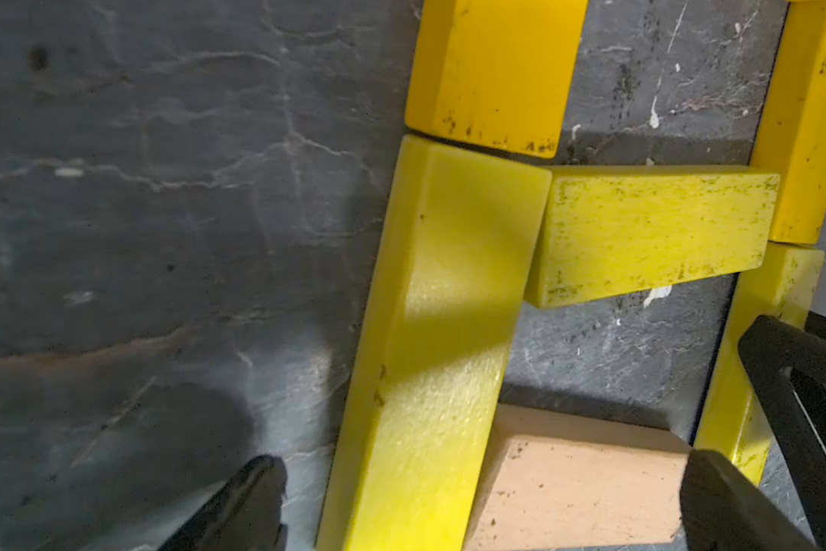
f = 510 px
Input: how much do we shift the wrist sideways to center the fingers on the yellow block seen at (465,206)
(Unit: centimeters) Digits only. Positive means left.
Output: 0.4
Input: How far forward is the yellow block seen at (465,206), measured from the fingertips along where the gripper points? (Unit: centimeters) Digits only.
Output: 2.4
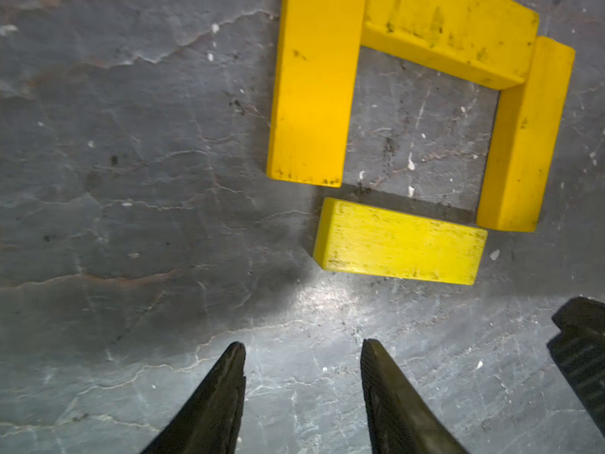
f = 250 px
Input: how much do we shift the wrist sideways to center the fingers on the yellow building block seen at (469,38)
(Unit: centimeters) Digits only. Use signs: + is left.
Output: -7.3
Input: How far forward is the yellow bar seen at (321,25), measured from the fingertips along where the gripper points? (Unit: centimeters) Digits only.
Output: 4.8
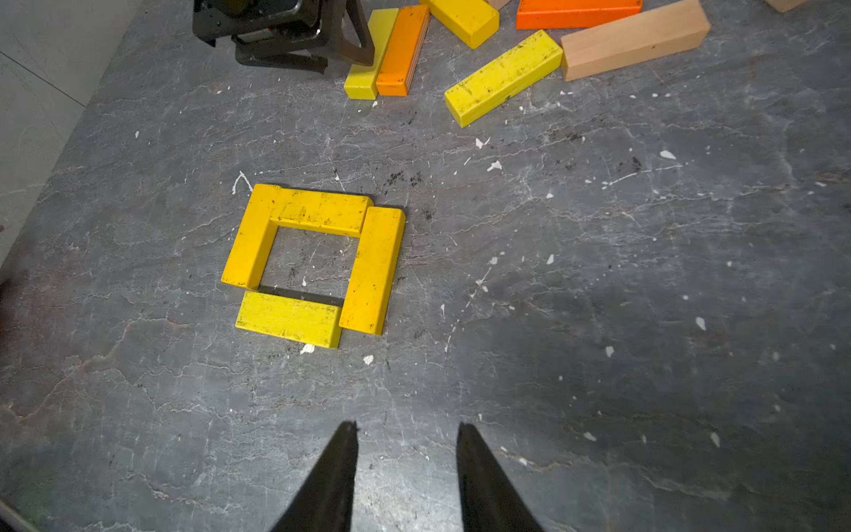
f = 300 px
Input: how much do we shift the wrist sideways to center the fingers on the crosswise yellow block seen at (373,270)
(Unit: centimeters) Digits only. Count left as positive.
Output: 2.8
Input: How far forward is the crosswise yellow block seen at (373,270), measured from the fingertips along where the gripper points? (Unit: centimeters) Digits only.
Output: 13.2
